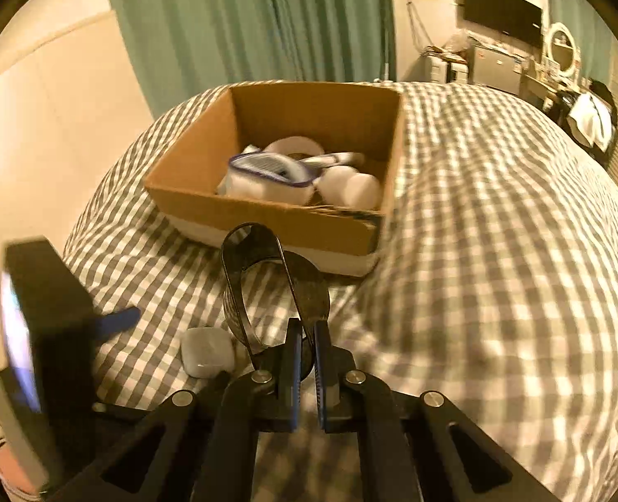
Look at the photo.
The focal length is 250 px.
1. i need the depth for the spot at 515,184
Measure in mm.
Roughly 168 mm from the viewpoint.
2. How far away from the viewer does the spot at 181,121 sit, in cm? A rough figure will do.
It's 37 cm away.
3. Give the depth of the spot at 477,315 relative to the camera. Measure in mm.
That's 105 mm.
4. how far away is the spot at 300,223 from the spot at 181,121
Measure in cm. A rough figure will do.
Around 36 cm.
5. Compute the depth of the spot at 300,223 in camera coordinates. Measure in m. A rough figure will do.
0.18 m, roughly.
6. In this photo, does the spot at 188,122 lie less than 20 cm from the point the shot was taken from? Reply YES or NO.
NO.
